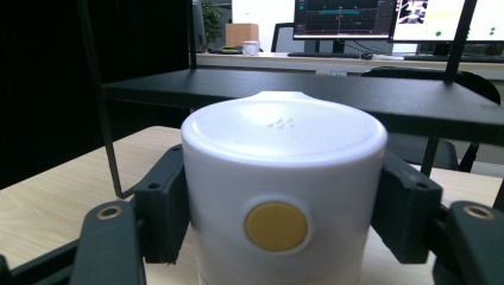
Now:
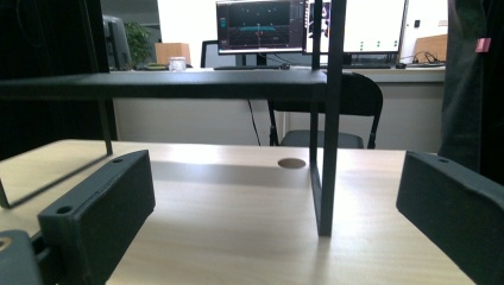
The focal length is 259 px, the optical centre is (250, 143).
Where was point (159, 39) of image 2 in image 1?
[230, 19]
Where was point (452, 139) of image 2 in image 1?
out of view
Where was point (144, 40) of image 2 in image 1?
[215, 21]
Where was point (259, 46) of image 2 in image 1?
[338, 32]
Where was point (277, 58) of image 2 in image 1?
[357, 46]
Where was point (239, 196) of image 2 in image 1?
hidden
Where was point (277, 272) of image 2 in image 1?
out of view
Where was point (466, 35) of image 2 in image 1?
out of view
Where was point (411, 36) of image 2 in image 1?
out of view
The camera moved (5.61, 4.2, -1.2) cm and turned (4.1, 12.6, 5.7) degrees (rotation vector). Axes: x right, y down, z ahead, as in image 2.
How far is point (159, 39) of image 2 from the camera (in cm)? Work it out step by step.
In image 1: (230, 19)
Lens distortion: small
Without the rotation = (230, 19) rotated by (-4.1, -12.6, -5.7) degrees = (161, 41)
Parallax in x = 161 - 159 = 2 px, too small to triangulate
Estimated depth ≈ 437.6 cm
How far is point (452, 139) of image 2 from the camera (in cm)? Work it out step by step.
In image 1: out of view, so can't triangulate
Estimated depth ≈ 111.8 cm
